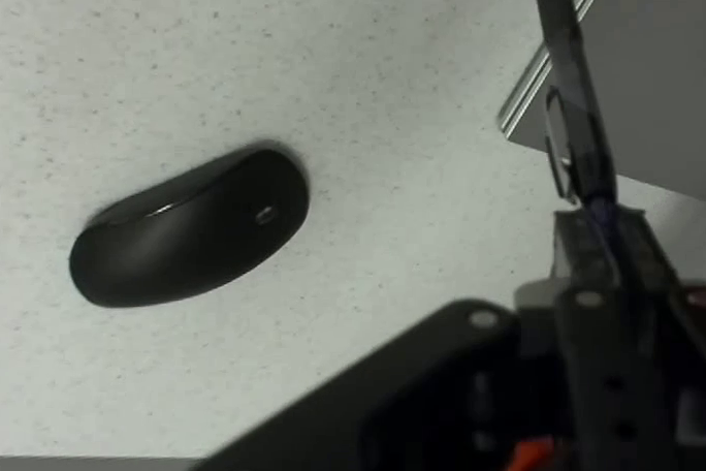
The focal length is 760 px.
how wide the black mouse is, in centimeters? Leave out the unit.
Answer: 5.9
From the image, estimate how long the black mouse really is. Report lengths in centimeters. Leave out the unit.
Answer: 11.4
